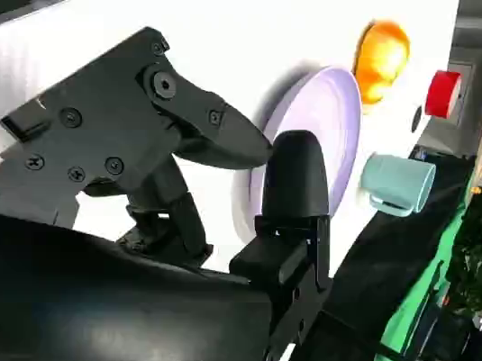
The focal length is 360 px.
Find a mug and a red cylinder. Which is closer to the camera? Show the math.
Mug: pixel (397, 183), depth ≈ 53.9 cm
Red cylinder: pixel (443, 94), depth ≈ 72.2 cm
Depths: 53.9 < 72.2
Answer: mug
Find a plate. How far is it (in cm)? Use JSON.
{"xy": [333, 115], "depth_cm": 39.4}
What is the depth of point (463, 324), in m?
3.499
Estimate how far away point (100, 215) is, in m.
0.207
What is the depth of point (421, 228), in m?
1.034
